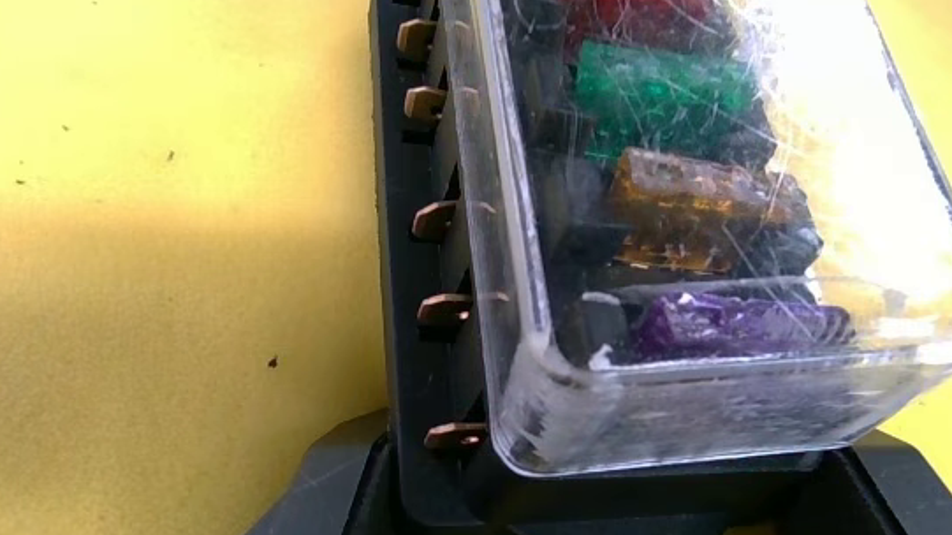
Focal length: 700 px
What's the minimum gripper opening that fits around the teal fuse at pixel (653, 99)? About 0.018 m.
I want to know how far the teal fuse at pixel (653, 99) is from the camera. About 0.075 m.
camera to the red fuse at pixel (637, 0) distance pls About 0.082 m.
